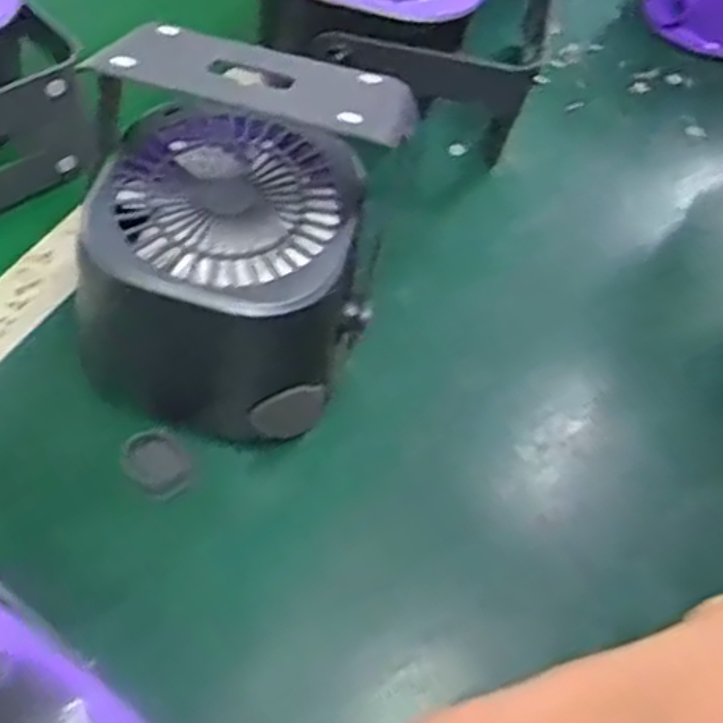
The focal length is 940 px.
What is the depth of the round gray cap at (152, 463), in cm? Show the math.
Opposite edges: (120, 463), (192, 463)
Real span ≈ 3.6 cm
Span in the image = 192 - 120 = 72 px
Depth = focal length * real span / span in the image = 940 * 3.6 / 72 = 47.0 cm
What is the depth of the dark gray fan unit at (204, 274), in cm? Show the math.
Opposite edges: (219, 105), (219, 440)
Real span ≈ 17.1 cm
Span in the image = 440 - 105 = 335 px
Depth = focal length * real span / span in the image = 940 * 17.1 / 335 = 48.0 cm
